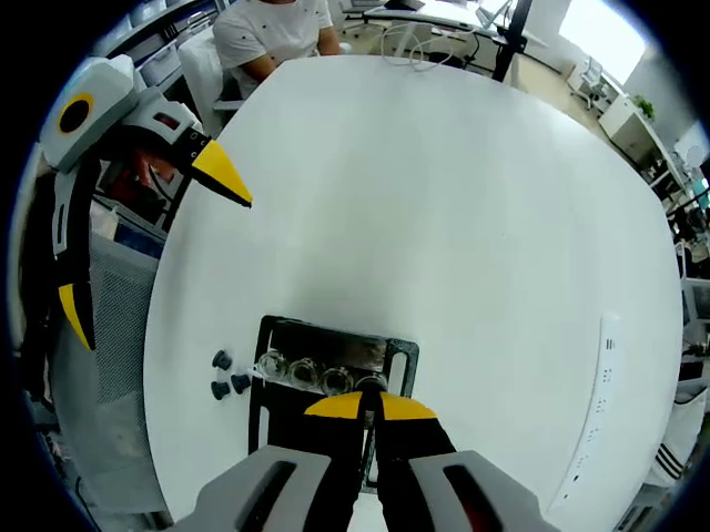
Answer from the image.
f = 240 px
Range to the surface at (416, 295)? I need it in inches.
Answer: about 7.7 inches
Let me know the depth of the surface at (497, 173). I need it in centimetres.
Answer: about 22.8 centimetres
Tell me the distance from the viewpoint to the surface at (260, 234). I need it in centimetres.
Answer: about 21.4 centimetres
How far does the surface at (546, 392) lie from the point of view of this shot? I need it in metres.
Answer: about 0.168 metres
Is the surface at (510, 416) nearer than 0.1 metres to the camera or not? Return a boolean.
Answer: false
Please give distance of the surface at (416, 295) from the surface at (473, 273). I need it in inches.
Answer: about 2.3 inches
